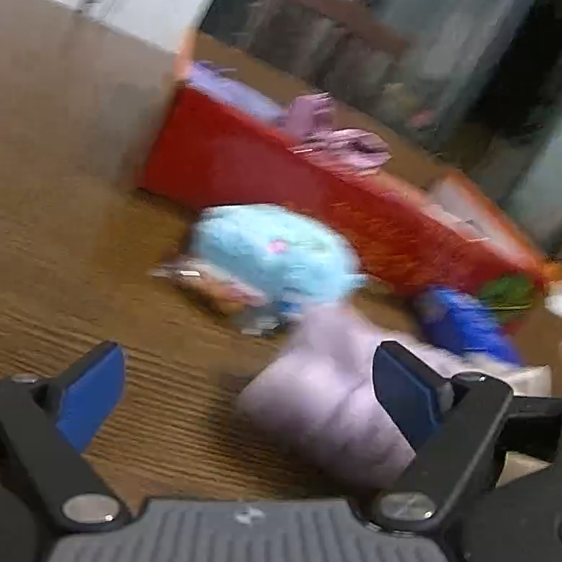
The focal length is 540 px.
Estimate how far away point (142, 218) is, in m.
0.293
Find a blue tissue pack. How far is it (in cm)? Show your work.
Position in the image: (275, 249)
Endpoints: (206, 209), (347, 295)
Span in the image = sqrt((347 - 206)^2 + (295 - 209)^2) = 165 px
Physical span ≈ 8.5 cm
Distance = focal length * physical span / span in the image = 540 * 8.5 / 165 = 27.8 cm
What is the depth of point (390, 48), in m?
1.322
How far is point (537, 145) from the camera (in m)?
2.419
